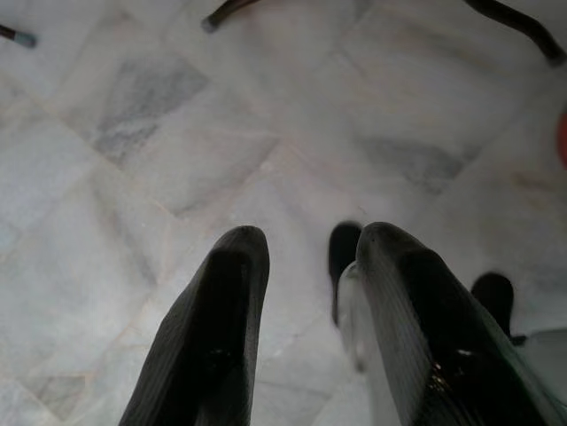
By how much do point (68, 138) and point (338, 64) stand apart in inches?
21.44

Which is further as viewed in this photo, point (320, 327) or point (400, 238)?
point (320, 327)

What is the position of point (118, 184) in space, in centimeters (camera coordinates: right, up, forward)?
(-32.5, 5.5, 69.7)

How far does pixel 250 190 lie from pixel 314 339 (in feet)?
0.969

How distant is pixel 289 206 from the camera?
2.177ft

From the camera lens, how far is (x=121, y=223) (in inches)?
27.33

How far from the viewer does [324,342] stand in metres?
0.650

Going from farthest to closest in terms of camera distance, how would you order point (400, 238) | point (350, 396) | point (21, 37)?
1. point (21, 37)
2. point (350, 396)
3. point (400, 238)

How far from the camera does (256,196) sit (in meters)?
0.670

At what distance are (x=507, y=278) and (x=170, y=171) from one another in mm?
640

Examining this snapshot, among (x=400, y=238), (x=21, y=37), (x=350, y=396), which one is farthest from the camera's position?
(x=21, y=37)

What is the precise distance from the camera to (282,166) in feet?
2.184

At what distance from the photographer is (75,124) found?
0.710 meters

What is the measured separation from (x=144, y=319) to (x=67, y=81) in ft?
1.634

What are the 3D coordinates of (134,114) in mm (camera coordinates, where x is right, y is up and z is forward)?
(-295, 191, 698)

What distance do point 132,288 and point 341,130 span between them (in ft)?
1.621

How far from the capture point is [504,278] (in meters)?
0.630

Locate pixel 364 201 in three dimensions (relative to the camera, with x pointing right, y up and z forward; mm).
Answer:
(140, 21, 651)

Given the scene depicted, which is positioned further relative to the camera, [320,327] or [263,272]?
[320,327]

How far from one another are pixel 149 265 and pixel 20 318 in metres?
0.288

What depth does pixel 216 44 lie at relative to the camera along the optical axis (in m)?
0.683

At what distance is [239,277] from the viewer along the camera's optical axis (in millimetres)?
68
